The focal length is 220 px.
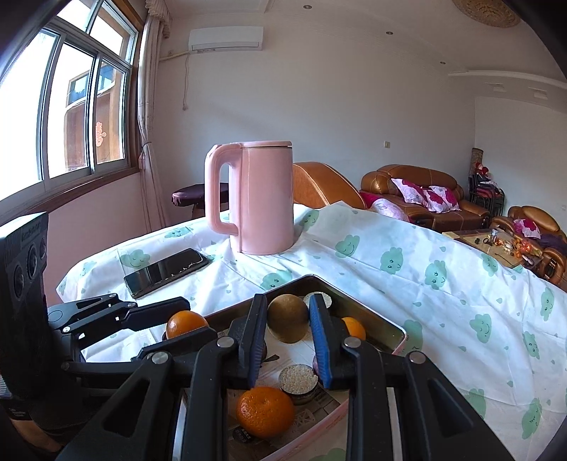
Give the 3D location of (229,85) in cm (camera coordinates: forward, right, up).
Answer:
(179.8, -60.5, 168.5)

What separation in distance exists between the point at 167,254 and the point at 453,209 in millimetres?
3178

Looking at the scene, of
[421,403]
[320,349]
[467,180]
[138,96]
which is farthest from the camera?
[467,180]

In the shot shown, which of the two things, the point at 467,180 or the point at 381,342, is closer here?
the point at 381,342

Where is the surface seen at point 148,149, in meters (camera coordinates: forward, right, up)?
(1.576, -1.270, 0.879)

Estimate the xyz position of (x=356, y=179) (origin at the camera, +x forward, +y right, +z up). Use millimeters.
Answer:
(2584, 896, 827)

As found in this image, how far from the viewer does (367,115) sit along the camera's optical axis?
2277mm

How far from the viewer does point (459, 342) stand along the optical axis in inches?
7.78

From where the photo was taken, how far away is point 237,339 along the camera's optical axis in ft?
0.270

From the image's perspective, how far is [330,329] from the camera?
86 millimetres

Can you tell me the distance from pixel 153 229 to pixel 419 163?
3577mm

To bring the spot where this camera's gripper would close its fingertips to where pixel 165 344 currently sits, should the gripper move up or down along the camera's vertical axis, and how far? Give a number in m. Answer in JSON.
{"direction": "down", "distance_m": 0.023}

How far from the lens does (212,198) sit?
345 millimetres

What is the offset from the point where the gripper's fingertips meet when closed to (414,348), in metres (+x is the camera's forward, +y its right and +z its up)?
(0.076, 0.151, -0.087)

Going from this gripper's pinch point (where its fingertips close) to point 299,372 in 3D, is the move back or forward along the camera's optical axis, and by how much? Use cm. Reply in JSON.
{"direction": "forward", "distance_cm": 3.4}

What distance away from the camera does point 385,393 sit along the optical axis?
0.049 metres

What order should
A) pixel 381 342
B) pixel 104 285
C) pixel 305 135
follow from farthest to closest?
1. pixel 305 135
2. pixel 104 285
3. pixel 381 342

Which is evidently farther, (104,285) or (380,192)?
(380,192)

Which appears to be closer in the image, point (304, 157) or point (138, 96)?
point (138, 96)

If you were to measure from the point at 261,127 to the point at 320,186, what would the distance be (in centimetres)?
131.3

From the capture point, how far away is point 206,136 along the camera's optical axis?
197.7 centimetres

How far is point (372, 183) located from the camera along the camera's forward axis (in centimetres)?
239.7

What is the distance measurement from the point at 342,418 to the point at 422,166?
3.547m

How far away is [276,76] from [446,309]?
100.85 inches

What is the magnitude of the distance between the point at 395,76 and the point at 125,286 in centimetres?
351.4

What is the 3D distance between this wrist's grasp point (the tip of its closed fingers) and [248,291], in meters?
0.190

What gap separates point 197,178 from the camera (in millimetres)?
2138
